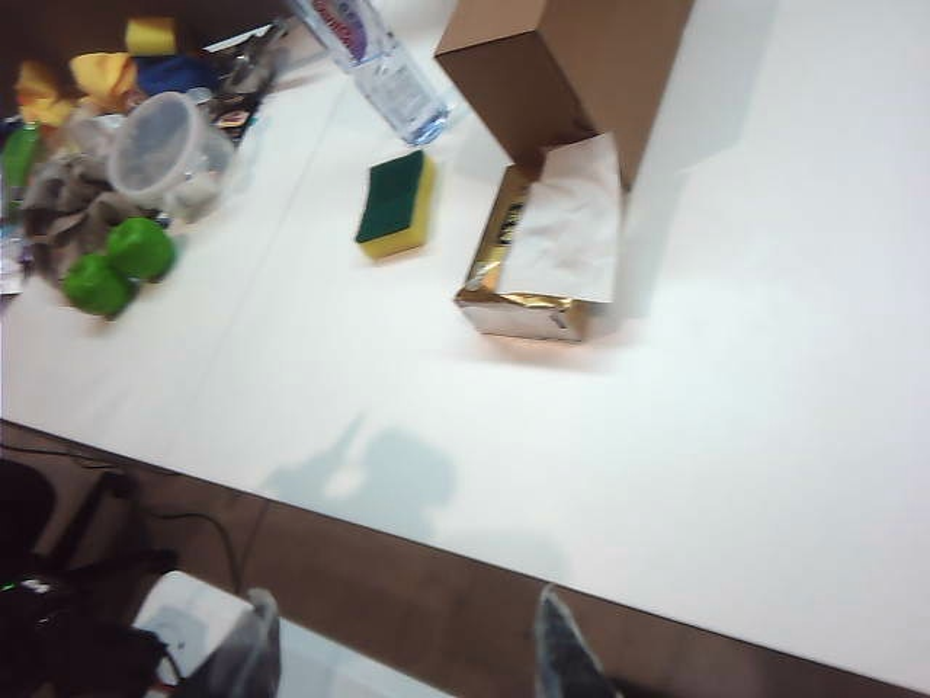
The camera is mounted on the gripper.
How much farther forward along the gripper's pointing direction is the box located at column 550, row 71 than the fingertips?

42.9 centimetres

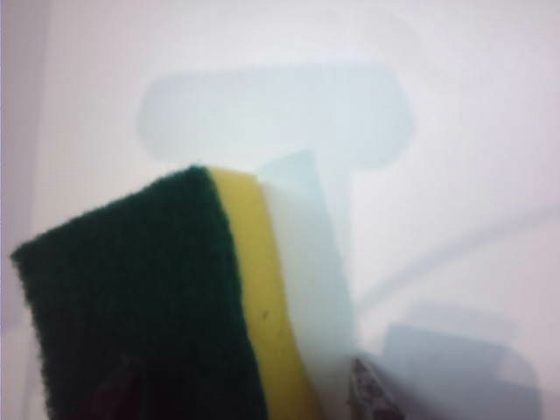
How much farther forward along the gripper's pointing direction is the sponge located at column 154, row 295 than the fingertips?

0.6 centimetres

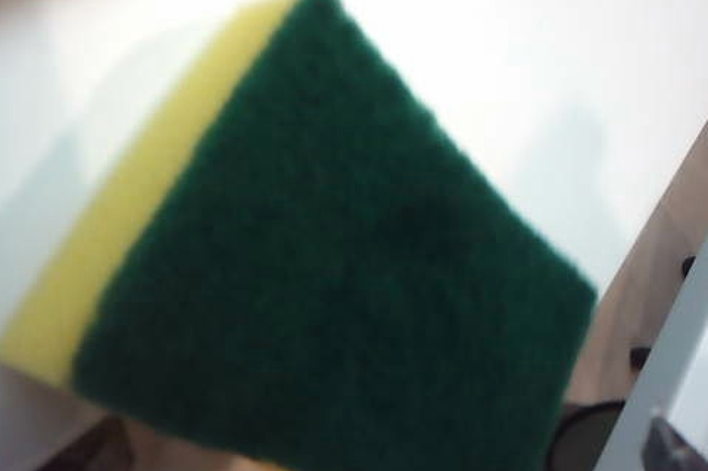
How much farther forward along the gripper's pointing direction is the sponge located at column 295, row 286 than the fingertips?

1.8 centimetres

